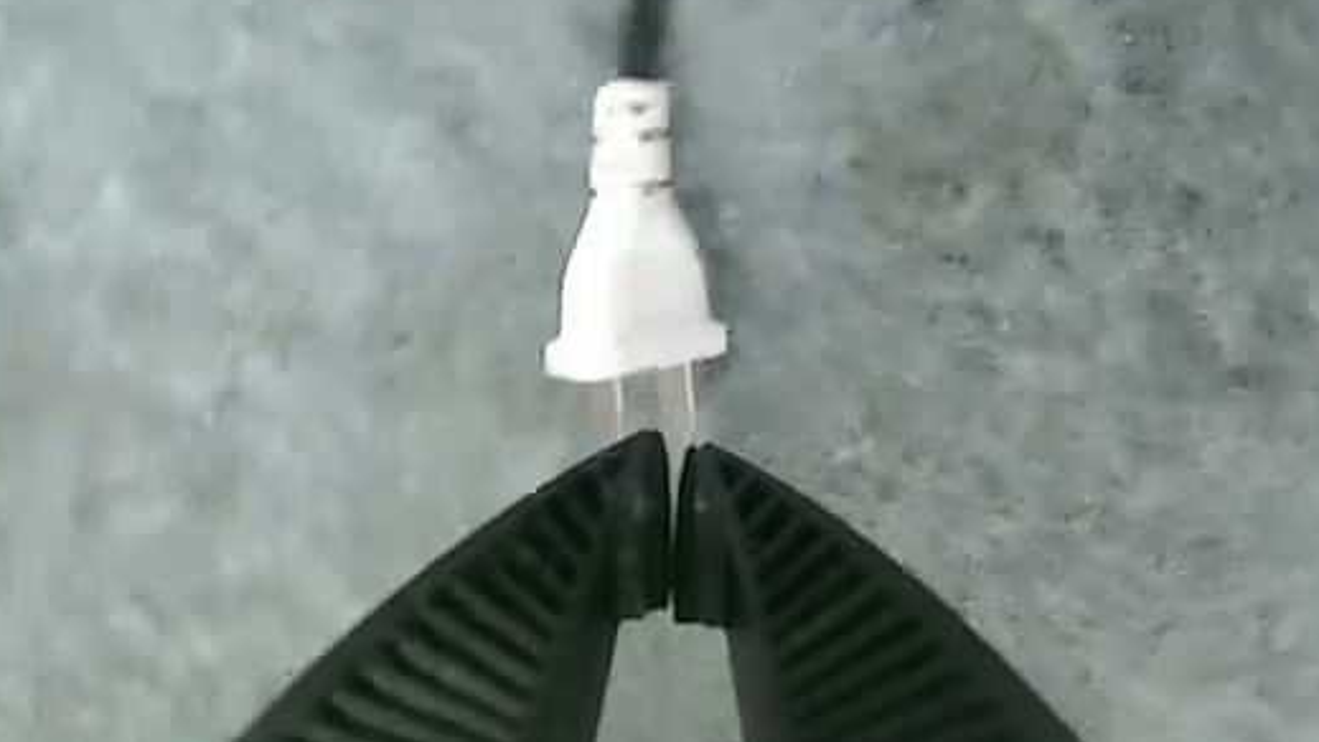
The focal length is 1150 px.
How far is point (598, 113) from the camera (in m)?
0.16
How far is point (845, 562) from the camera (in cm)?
10.7
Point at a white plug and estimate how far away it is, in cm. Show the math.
Position in the image: (634, 303)
Endpoints: (635, 80), (635, 374)
Size in pixels = 374 - 80 = 294 px
Physical size ≈ 4.2 cm
Distance from the camera = focal length * physical size / size in pixels = 1150 * 4.2 / 294 = 16.4 cm
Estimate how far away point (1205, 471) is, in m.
0.18
